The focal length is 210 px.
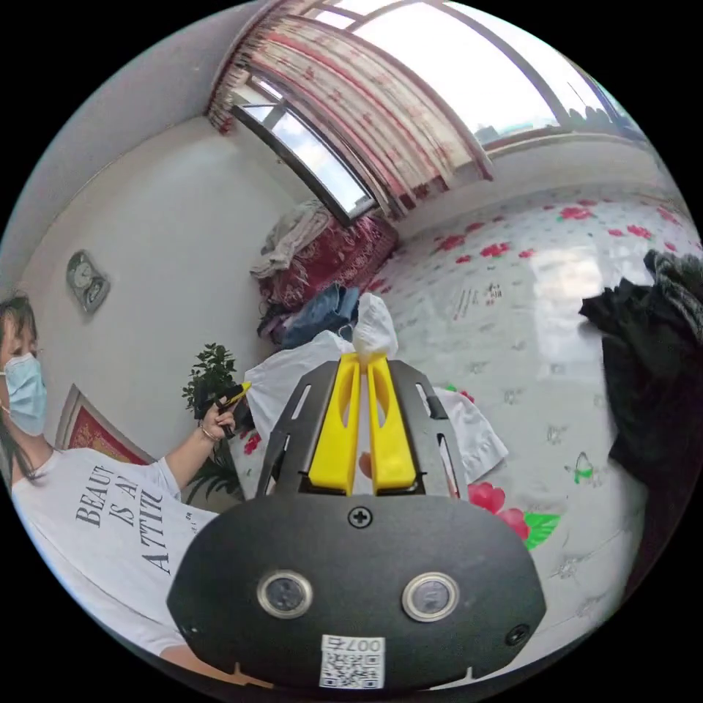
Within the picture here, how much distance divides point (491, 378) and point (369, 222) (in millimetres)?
1985

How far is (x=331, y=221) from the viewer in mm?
1675

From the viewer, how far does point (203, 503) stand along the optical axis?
4.966ft

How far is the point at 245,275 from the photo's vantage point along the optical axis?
6.008ft

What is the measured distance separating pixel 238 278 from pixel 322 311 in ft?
4.521

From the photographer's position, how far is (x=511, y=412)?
0.419m

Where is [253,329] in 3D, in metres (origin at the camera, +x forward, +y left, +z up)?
(1.921, 0.948, 0.285)

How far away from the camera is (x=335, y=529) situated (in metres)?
0.041

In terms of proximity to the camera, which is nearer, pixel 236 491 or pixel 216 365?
pixel 216 365

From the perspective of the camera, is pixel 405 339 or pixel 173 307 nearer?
pixel 405 339

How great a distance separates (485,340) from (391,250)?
5.586 ft

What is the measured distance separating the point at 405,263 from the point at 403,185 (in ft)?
2.551

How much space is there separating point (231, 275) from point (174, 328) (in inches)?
29.52

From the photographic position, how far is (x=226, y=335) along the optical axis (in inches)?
70.35

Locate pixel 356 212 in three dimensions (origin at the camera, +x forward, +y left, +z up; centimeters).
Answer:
(176.0, -8.3, 145.2)

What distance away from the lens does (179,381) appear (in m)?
1.558

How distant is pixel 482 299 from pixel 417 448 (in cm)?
92.5

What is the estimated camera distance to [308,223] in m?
1.575

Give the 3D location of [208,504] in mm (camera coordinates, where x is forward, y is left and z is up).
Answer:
(1529, 1469, -1527)

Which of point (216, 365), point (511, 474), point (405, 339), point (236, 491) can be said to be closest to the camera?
point (511, 474)

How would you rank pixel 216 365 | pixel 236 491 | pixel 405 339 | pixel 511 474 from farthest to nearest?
pixel 236 491 → pixel 216 365 → pixel 405 339 → pixel 511 474

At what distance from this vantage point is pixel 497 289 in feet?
2.386

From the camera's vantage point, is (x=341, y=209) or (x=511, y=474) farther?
(x=341, y=209)
